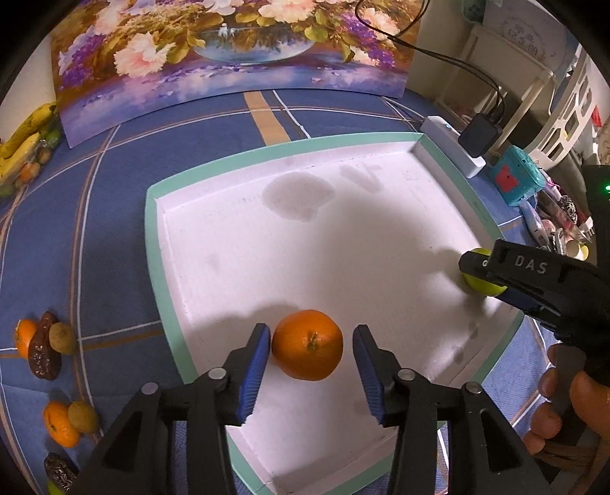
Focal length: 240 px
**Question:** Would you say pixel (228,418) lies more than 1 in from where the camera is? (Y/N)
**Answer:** Y

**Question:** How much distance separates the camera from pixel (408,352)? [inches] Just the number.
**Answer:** 5.9

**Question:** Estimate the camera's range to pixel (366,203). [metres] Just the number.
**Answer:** 0.195

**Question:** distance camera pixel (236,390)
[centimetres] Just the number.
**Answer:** 7.1

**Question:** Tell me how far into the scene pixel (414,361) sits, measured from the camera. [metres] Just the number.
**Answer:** 0.148

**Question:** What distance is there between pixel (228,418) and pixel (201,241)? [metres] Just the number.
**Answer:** 0.126

